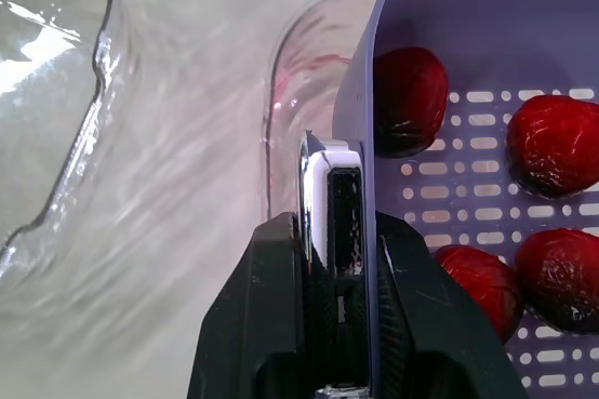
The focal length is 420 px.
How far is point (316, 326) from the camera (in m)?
0.07
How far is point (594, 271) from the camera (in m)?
0.12
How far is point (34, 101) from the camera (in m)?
0.19
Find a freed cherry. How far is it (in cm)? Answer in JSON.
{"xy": [562, 137], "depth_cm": 12.5}
